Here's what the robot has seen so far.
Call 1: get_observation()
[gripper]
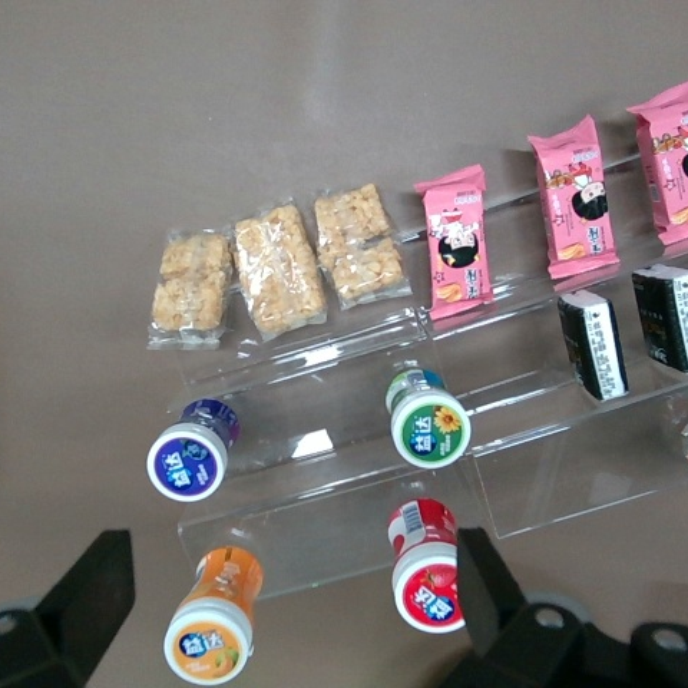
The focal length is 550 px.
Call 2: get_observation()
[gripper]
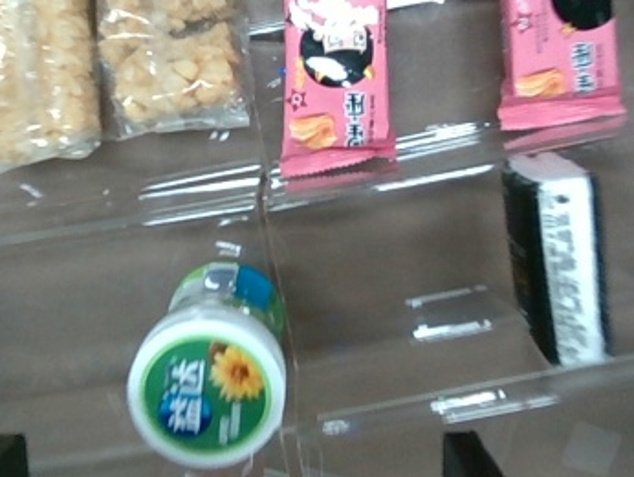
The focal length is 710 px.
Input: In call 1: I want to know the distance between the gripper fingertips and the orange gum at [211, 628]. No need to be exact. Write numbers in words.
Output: twenty-four centimetres
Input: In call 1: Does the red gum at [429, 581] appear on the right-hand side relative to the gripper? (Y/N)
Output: Y
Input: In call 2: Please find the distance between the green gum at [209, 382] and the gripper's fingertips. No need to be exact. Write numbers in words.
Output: nine centimetres
